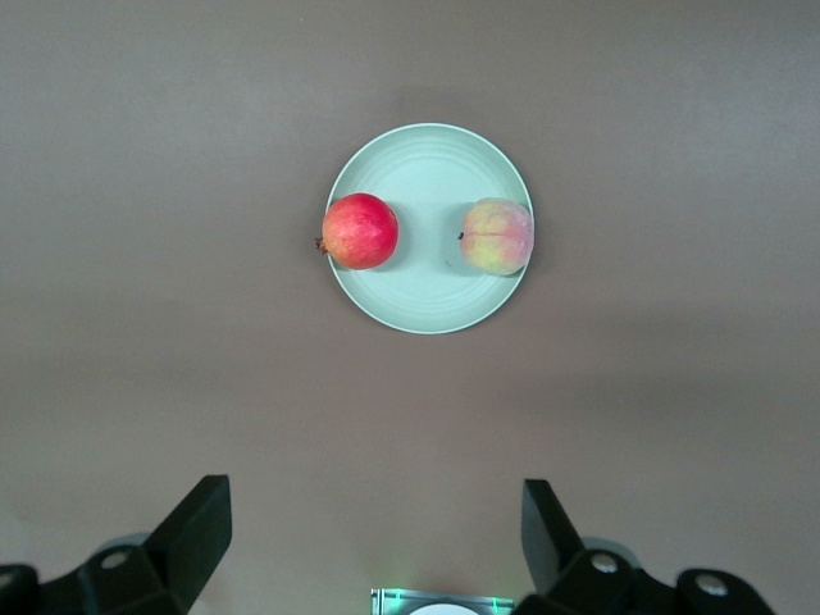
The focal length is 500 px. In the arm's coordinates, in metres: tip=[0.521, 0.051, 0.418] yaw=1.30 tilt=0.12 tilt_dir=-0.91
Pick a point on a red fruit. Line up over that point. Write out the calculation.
Red fruit: pixel (360, 231)
Spot straight below the gripper: (426, 284)
Offset right in the image ≈ -0.061 m
Offset up in the image ≈ 0.066 m
Image right, in the arm's axes = (cos(yaw), sin(yaw)) = (cos(1.30), sin(1.30)) = (0.267, 0.964)
Image up, in the arm's axes = (-sin(yaw), cos(yaw)) = (-0.964, 0.267)
Move = offset right * image right + offset up * image up = -0.061 * (0.267, 0.964) + 0.066 * (-0.964, 0.267) = (-0.080, -0.041) m
Target = tip + move = (0.521, 0.051) + (-0.080, -0.041) = (0.441, 0.010) m
Distance to move = sqrt((-0.080)^2 + (-0.041)^2) = 0.090 m
Already lined up (within 0.02 m)? 0.090 >= 0.02, so no
